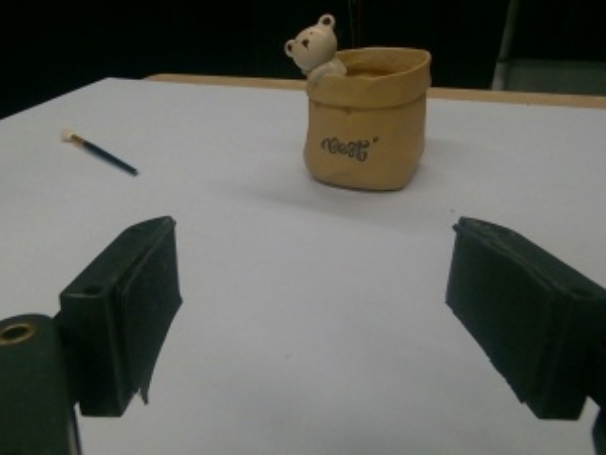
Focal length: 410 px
Compute the norm of the vector from pixel x=154, y=309 to pixel x=8, y=298. (Unit: millimeters) Roughly is fine. Digits only. 202
Guess how far pixel x=154, y=309 is from the lens. (Unit: millimeters) Roughly is fine. Digits only. 83
From this vantage point, how far off is pixel x=23, y=249 in millimeters? Roughly is fine. Digits only. 267
Pixel x=582, y=395 or pixel x=349, y=107: which one is farther away from the camera? pixel x=349, y=107
Estimate the camera's range to pixel x=8, y=298. (Unit: millimeters) Roughly is fine. Digits only. 227
Order pixel x=91, y=421 and pixel x=334, y=76 by distance to the camera: which is closest? pixel x=91, y=421
Between pixel x=582, y=395 and pixel x=23, y=249, how far is it in millimeters? Roughly is fine. Digits only. 307
How far would I have to move to get from pixel x=349, y=107 to pixel x=334, y=76 in a straight line in millimeters? Roughly is fine. Digits only. 20
